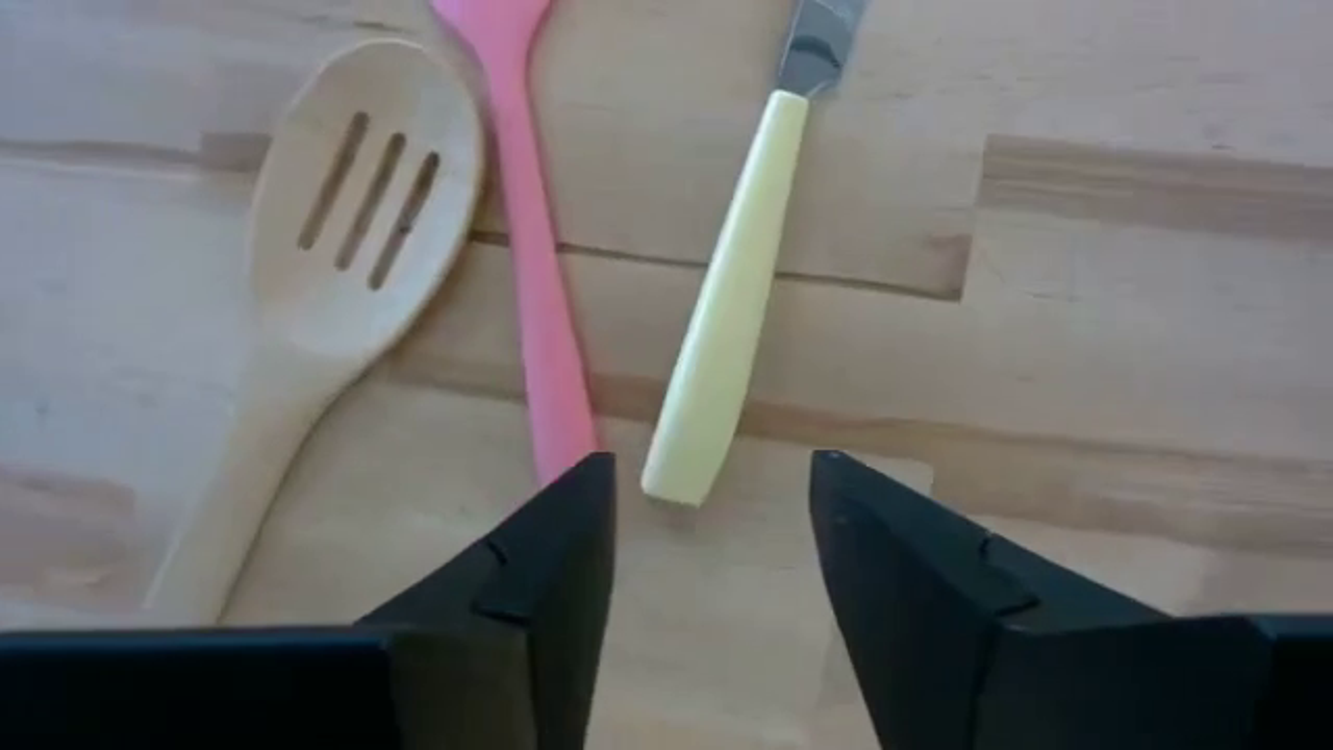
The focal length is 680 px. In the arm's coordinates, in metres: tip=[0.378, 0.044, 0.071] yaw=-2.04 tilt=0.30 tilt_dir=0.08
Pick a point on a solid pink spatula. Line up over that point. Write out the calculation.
Solid pink spatula: pixel (530, 248)
Spot straight below the gripper: (746, 411)
Error right in the image ≈ -0.060 m
Error up in the image ≈ 0.043 m
Image right, in the arm's axes = (cos(yaw), sin(yaw)) = (cos(-2.04), sin(-2.04)) = (-0.452, -0.892)
Image up, in the arm's axes = (-sin(yaw), cos(yaw)) = (0.892, -0.452)
Move = error right · image right + error up · image up = -0.060 · (-0.452, -0.892) + 0.043 · (0.892, -0.452) = (0.065, 0.034) m
New position = tip + move = (0.378, 0.044) + (0.065, 0.034) = (0.443, 0.078) m
Length of the move = √(0.065² + 0.034²) = 0.073 m
Lined up already (within 0.02 m)? 0.073 ≥ 0.02, so no
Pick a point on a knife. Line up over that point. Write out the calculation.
Knife: pixel (727, 292)
Spot straight below the gripper: (746, 411)
Error right in the image ≈ -0.006 m
Error up in the image ≈ 0.031 m
Image right, in the arm's axes = (cos(yaw), sin(yaw)) = (cos(-2.04), sin(-2.04)) = (-0.452, -0.892)
Image up, in the arm's axes = (-sin(yaw), cos(yaw)) = (0.892, -0.452)
Move = error right · image right + error up · image up = -0.006 · (-0.452, -0.892) + 0.031 · (0.892, -0.452) = (0.030, -0.009) m
New position = tip + move = (0.378, 0.044) + (0.030, -0.009) = (0.408, 0.035) m
Length of the move = √(0.030² + (-0.009)²) = 0.031 m
Lined up already (within 0.02 m)? 0.031 ≥ 0.02, so no
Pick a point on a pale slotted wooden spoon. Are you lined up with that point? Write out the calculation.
Pale slotted wooden spoon: pixel (313, 248)
Spot straight below the gripper: (746, 411)
Error right in the image ≈ -0.124 m
Error up in the image ≈ 0.044 m
Image right, in the arm's axes = (cos(yaw), sin(yaw)) = (cos(-2.04), sin(-2.04)) = (-0.452, -0.892)
Image up, in the arm's axes = (-sin(yaw), cos(yaw)) = (0.892, -0.452)
Move = error right · image right + error up · image up = -0.124 · (-0.452, -0.892) + 0.044 · (0.892, -0.452) = (0.095, 0.091) m
New position = tip + move = (0.378, 0.044) + (0.095, 0.091) = (0.473, 0.135) m
Length of the move = √(0.095² + 0.091²) = 0.132 m
Lined up (within 0.02 m)? 0.132 ≥ 0.02, so no
